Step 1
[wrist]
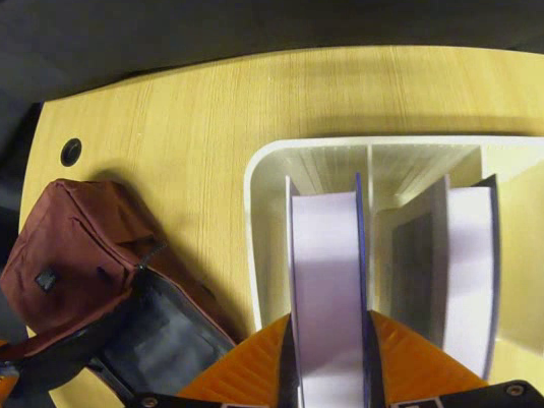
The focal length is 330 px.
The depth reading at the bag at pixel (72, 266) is 35.4 centimetres.
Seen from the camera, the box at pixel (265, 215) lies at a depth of 25.3 centimetres.
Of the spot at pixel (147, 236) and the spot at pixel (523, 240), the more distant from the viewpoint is the spot at pixel (147, 236).
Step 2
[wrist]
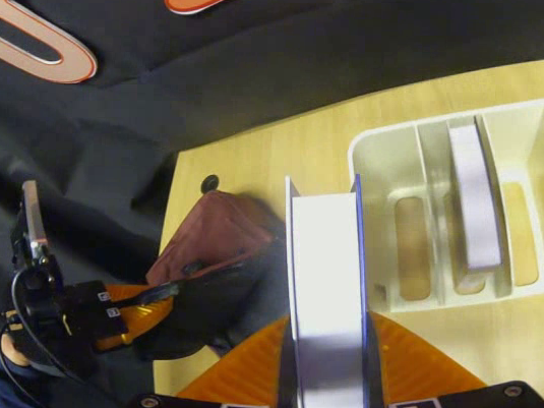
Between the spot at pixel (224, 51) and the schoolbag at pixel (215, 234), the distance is 33.3 centimetres.
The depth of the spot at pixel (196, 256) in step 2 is 56.7 centimetres.
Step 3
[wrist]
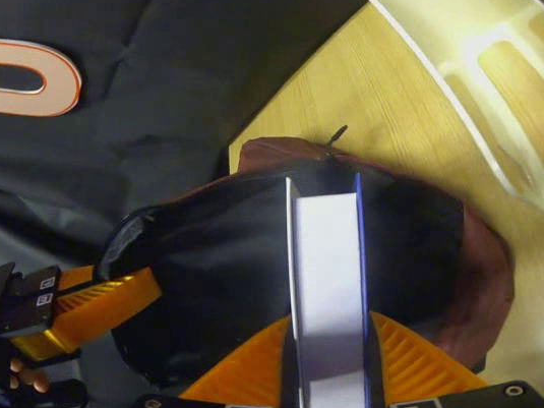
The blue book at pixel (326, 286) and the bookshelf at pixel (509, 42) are 33.3 centimetres apart.
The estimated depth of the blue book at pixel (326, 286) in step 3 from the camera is 14.2 centimetres.
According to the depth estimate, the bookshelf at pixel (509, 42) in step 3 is 23.7 centimetres from the camera.
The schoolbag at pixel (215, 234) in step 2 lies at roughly 55.6 centimetres from the camera.
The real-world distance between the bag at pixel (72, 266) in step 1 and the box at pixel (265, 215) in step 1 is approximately 27.9 centimetres.
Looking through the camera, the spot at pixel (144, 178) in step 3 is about 78.8 centimetres away.
